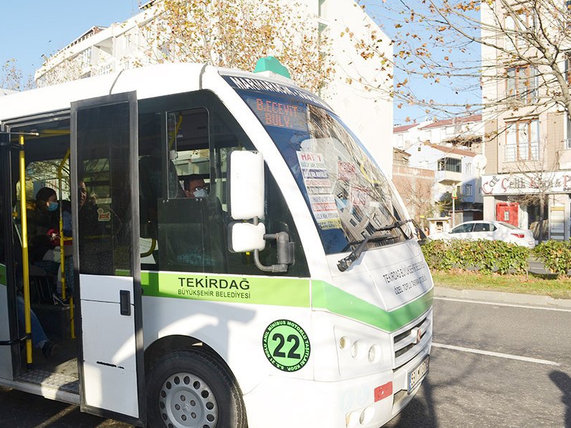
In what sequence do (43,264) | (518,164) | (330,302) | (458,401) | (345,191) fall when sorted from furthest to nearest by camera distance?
(518,164), (43,264), (458,401), (345,191), (330,302)

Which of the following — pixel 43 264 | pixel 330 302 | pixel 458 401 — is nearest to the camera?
pixel 330 302

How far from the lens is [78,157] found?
4381mm

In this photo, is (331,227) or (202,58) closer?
(331,227)

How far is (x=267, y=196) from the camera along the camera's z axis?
367 cm

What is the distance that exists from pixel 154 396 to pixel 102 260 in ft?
3.64

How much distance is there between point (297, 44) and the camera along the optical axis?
2198 centimetres

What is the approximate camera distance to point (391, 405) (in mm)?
3689

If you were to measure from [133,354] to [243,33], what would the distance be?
578 inches

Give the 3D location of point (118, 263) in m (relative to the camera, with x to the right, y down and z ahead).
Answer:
(-1.27, 0.38, 4.11)

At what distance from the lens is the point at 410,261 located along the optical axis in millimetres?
4417

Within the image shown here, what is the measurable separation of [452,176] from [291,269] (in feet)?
180

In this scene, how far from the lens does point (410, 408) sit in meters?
4.98

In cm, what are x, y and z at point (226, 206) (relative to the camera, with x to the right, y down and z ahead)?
(-42, -5, 382)

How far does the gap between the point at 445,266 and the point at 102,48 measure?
126 feet

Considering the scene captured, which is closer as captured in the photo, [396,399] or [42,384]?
[396,399]

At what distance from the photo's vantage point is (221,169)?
3924 mm

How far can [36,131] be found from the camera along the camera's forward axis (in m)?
5.29

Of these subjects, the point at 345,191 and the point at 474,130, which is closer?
the point at 345,191

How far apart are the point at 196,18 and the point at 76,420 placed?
14.1 meters

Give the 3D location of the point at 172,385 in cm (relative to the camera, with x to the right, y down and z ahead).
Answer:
(-83, 125, 396)

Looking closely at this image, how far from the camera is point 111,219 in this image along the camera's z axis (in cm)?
418

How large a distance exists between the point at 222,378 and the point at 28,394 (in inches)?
114
